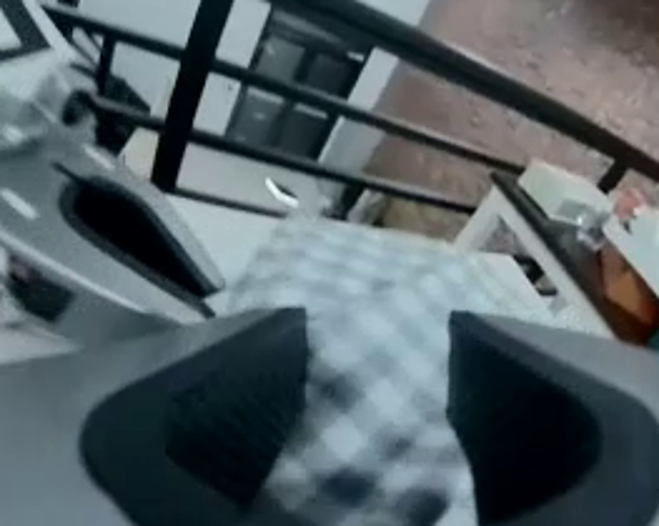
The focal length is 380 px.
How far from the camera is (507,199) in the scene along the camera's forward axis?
86.6cm

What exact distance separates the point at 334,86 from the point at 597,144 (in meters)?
5.95

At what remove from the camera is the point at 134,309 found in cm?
14.1

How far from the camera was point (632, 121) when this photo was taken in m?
2.30

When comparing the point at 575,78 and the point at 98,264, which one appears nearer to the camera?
the point at 98,264

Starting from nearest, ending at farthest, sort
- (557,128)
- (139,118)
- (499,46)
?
(139,118), (557,128), (499,46)

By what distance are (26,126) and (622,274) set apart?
0.82m

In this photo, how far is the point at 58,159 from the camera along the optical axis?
0.496 feet

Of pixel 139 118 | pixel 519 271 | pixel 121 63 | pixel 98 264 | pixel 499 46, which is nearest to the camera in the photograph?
pixel 98 264

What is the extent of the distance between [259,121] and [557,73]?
17.035 ft

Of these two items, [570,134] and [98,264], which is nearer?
[98,264]

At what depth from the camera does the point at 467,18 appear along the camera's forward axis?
4.29 metres

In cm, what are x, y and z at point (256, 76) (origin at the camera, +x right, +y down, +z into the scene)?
(-16.4, -38.4, 72.7)

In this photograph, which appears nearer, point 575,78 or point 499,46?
point 575,78

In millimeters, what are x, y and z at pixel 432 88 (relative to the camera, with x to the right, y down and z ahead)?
(1504, -2483, 4945)

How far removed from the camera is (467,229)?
1.01m

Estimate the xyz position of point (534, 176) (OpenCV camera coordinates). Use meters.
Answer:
(0.506, -0.188, 0.836)

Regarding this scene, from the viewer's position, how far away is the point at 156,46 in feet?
2.06

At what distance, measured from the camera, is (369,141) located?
6.64m

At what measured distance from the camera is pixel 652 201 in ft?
7.24

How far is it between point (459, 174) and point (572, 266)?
13.133 ft

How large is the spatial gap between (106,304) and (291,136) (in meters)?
7.26

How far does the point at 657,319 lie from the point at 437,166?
4.56 metres
